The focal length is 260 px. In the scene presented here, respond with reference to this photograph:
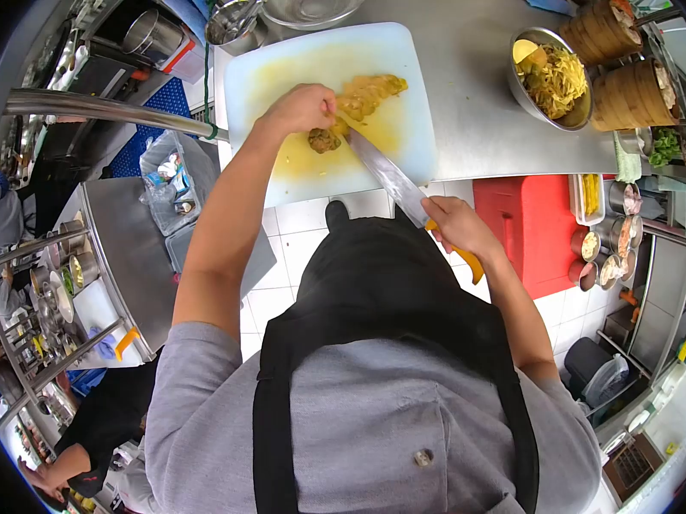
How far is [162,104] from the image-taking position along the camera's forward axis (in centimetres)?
124.3

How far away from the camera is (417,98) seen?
40.7 cm

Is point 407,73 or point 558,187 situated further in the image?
point 558,187

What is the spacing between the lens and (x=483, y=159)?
44.7 centimetres

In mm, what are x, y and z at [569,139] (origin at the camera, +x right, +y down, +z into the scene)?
(533, -274, 401)

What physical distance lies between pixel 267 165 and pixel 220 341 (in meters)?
0.223

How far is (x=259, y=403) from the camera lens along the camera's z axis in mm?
170

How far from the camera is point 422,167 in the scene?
45.2cm

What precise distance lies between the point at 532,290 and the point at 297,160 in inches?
37.92

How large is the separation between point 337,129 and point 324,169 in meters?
0.076

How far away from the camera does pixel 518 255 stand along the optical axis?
0.818m

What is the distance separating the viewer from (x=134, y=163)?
4.561 ft

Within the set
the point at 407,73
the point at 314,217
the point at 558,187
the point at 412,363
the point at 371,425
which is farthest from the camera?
the point at 314,217

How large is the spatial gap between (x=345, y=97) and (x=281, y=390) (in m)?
0.452

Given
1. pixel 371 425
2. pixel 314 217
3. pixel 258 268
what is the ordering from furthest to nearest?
pixel 314 217
pixel 258 268
pixel 371 425

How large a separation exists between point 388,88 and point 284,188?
0.881ft

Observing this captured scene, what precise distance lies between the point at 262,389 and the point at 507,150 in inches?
22.54

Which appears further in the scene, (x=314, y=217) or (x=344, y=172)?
(x=314, y=217)

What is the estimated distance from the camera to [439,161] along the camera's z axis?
468mm

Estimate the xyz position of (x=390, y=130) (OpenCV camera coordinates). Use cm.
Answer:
(8.3, -22.6, 42.9)

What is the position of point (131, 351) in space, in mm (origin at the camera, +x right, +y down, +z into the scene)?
(-714, 326, 629)

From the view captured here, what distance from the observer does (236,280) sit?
31.1 cm

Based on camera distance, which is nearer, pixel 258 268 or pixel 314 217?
pixel 258 268
